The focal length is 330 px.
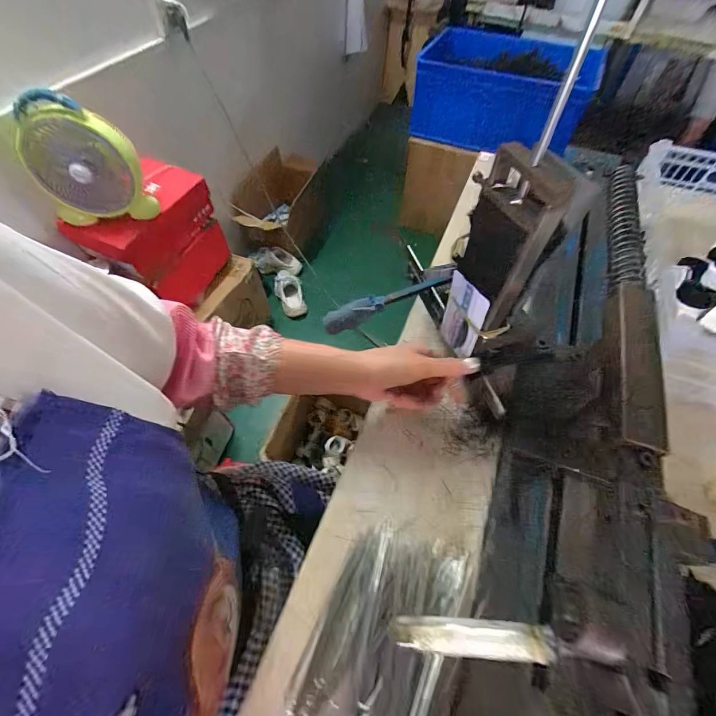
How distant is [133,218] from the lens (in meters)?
0.852

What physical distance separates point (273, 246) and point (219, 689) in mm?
1417

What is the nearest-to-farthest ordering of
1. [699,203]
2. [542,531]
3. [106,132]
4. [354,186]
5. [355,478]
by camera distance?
[542,531] → [355,478] → [699,203] → [106,132] → [354,186]

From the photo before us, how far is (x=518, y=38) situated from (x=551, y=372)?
133.1 centimetres

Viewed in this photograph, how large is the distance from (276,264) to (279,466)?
45.94 inches

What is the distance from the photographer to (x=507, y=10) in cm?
102.5

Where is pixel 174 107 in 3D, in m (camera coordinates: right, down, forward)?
(-0.647, -0.886, 1.175)

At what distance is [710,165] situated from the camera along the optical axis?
494 mm

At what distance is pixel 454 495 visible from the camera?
0.364 m

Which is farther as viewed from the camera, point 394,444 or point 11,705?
point 394,444

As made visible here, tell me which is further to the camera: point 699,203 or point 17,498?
point 699,203

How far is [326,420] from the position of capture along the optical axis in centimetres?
104.7

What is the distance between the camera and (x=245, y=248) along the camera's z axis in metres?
1.433

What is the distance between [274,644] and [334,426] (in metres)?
0.739

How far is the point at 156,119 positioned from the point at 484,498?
1646 millimetres

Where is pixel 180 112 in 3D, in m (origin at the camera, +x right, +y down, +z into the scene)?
(-0.643, -0.887, 1.201)

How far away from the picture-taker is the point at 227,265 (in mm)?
1105

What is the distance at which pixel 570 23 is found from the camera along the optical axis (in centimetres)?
111.2

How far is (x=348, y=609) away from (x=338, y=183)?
4.075 feet

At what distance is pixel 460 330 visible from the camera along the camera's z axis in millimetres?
345

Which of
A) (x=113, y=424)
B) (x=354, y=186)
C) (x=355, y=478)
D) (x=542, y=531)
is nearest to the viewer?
(x=113, y=424)

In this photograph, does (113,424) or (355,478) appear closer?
(113,424)

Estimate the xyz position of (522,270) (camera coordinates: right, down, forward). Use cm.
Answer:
(12.7, -6.8, 25.8)
